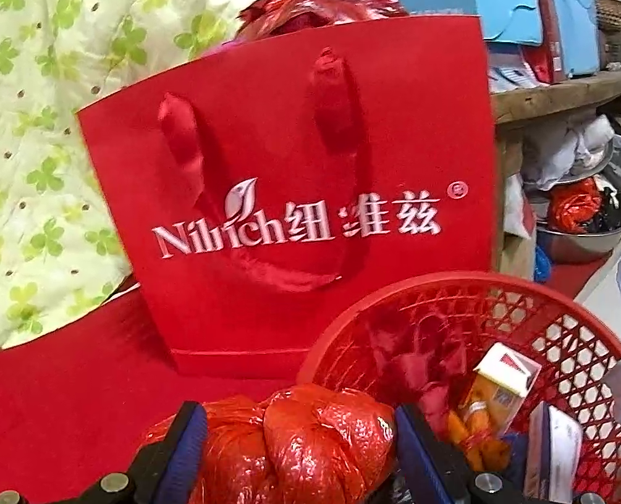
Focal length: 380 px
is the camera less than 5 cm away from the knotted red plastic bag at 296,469 no
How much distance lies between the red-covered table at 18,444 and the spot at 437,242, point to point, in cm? The actual distance between the red-covered table at 18,444 and the spot at 437,242 is close to 60.7 cm.
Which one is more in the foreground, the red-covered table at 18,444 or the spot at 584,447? Between the red-covered table at 18,444 and the spot at 584,447, the one closer to the camera is the spot at 584,447.
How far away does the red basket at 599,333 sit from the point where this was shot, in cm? Measured from the camera, the red basket at 599,333 is 21.3 cm away.
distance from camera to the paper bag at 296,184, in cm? The z-distance from the camera to the paper bag at 296,184 is 29.9 cm.
